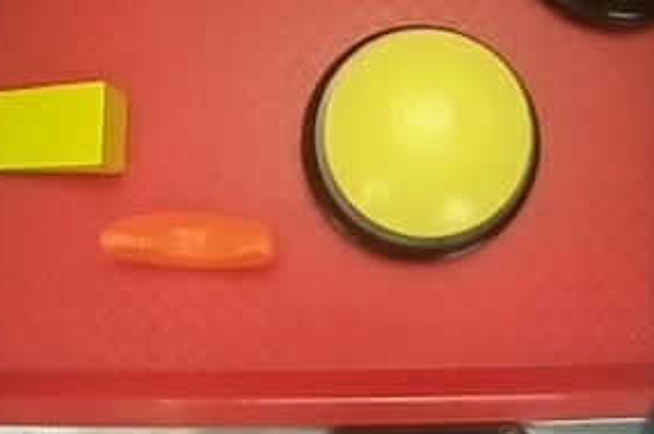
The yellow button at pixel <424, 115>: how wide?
About 8 cm
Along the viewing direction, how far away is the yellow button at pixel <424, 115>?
About 26 cm
